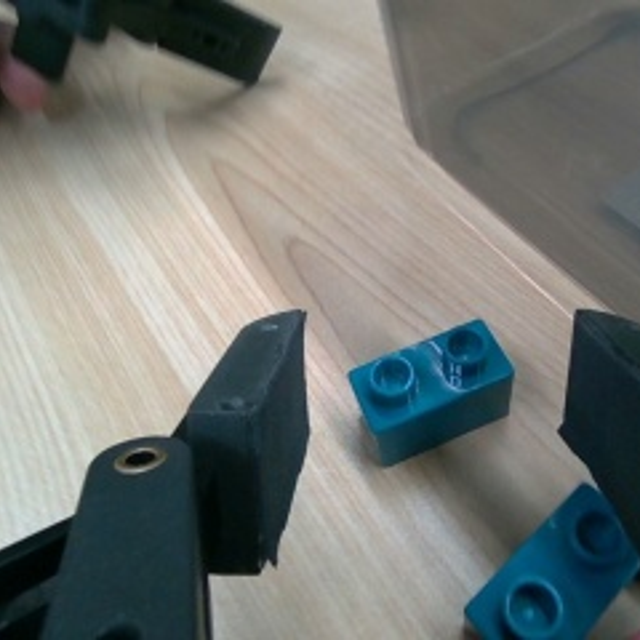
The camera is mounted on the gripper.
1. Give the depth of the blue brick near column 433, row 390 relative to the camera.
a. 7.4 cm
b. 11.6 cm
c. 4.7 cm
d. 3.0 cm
b. 11.6 cm
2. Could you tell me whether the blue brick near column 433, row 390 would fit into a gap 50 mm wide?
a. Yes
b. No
a. Yes
